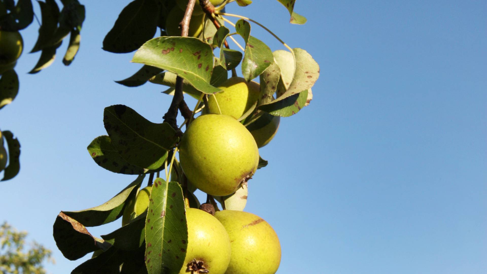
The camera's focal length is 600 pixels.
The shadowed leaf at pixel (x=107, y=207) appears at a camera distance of 19 inches.
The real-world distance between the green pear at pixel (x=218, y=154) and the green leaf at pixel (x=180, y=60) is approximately 3 inches.
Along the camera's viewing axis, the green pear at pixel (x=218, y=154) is 18 inches out.
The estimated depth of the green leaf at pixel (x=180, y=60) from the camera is 17 inches.
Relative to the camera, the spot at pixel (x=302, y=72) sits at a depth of 20 inches.
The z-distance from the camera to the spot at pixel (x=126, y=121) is 18 inches.
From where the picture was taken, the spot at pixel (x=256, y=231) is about 18 inches away.
